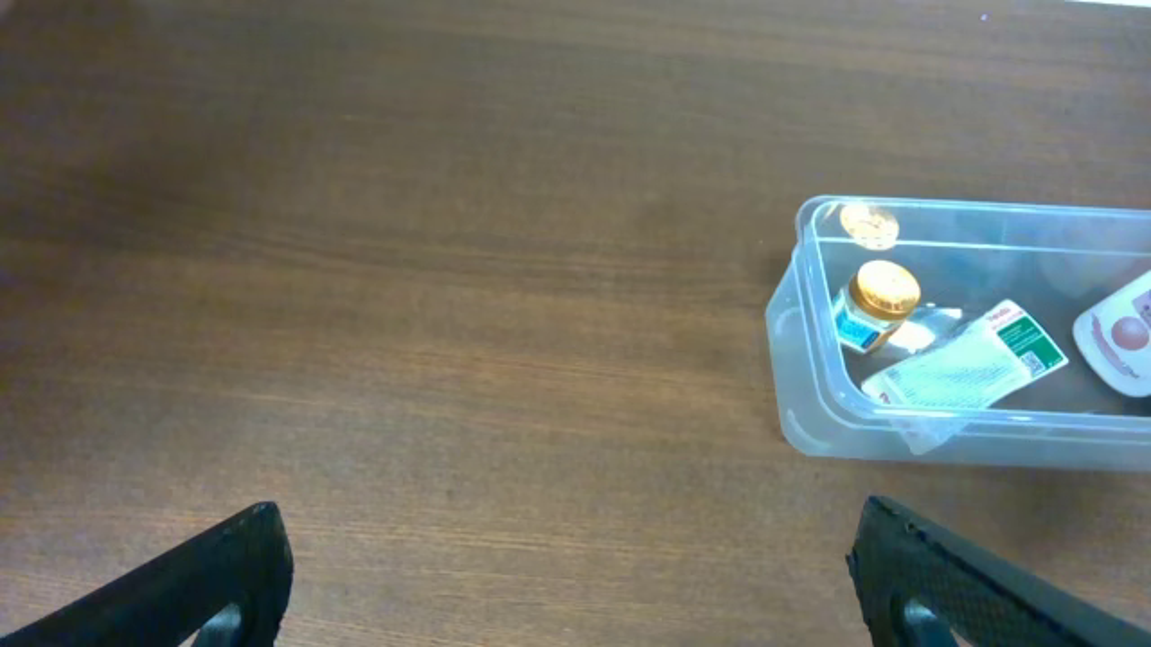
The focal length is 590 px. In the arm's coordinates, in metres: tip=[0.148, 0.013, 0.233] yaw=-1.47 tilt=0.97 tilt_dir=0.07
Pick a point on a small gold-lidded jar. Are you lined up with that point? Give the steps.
Small gold-lidded jar: at (876, 299)
Going straight down, the gripper lands at: (552, 615)
Gap right in the picture ≈ 0.192 m
Gap up in the picture ≈ 0.172 m
Picture right, in the arm's axes = (cos(yaw), sin(yaw)) = (cos(-1.47), sin(-1.47)) = (0.101, -0.995)
Picture up, in the arm's axes = (-sin(yaw), cos(yaw)) = (0.995, 0.101)
Move = gap right × picture right + gap up × picture up = 0.192 × (0.101, -0.995) + 0.172 × (0.995, 0.101) = (0.191, -0.174) m
New position = tip + move = (0.148, 0.013) + (0.191, -0.174) = (0.339, -0.161) m
Distance to move = √(0.191² + (-0.174)²) = 0.258 m
Lined up (within 0.02 m)? 0.258 ≥ 0.02, so no
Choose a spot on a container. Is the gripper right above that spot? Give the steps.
Container: at (1049, 257)
Going straight down, the gripper lands at: (552, 615)
Gap right in the picture ≈ 0.304 m
Gap up in the picture ≈ 0.198 m
Picture right, in the arm's axes = (cos(yaw), sin(yaw)) = (cos(-1.47), sin(-1.47)) = (0.101, -0.995)
Picture up, in the arm's axes = (-sin(yaw), cos(yaw)) = (0.995, 0.101)
Move = gap right × picture right + gap up × picture up = 0.304 × (0.101, -0.995) + 0.198 × (0.995, 0.101) = (0.228, -0.282) m
New position = tip + move = (0.148, 0.013) + (0.228, -0.282) = (0.376, -0.269) m
Distance to move = √(0.228² + (-0.282)²) = 0.363 m
Lined up (within 0.02 m)? 0.363 ≥ 0.02, so no
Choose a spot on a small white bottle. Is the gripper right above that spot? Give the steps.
Small white bottle: at (1112, 326)
Going straight down, the gripper lands at: (552, 615)
Gap right in the picture ≈ 0.354 m
Gap up in the picture ≈ 0.166 m
Picture right, in the arm's axes = (cos(yaw), sin(yaw)) = (cos(-1.47), sin(-1.47)) = (0.101, -0.995)
Picture up, in the arm's axes = (-sin(yaw), cos(yaw)) = (0.995, 0.101)
Move = gap right × picture right + gap up × picture up = 0.354 × (0.101, -0.995) + 0.166 × (0.995, 0.101) = (0.201, -0.335) m
New position = tip + move = (0.148, 0.013) + (0.201, -0.335) = (0.349, -0.322) m
Distance to move = √(0.201² + (-0.335)²) = 0.391 m
Lined up (within 0.02 m)? 0.391 ≥ 0.02, so no
